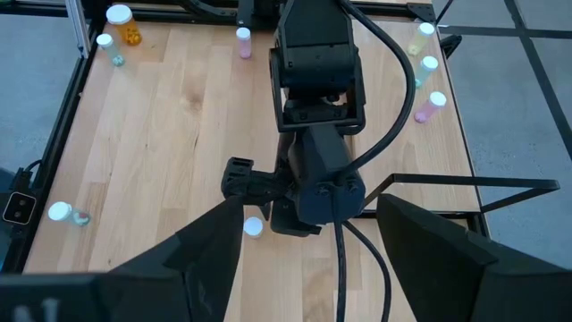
**Question:** The spot at (397, 226) — depth?
**Answer:** About 4 inches

**Question:** What's the extra depth of the spot at (46, 69) beyond the spot at (192, 63)?
**Answer:** About 35 inches

**Question:** Depth to the spot at (119, 244), please.
**Answer:** About 18 inches

**Question:** Would you say the spot at (238, 304) sits under 20 inches away from the camera? Return a boolean.
**Answer:** True

**Question:** is the spot at (151, 235) further away than 30 inches from cam
Return a boolean.
**Answer:** False

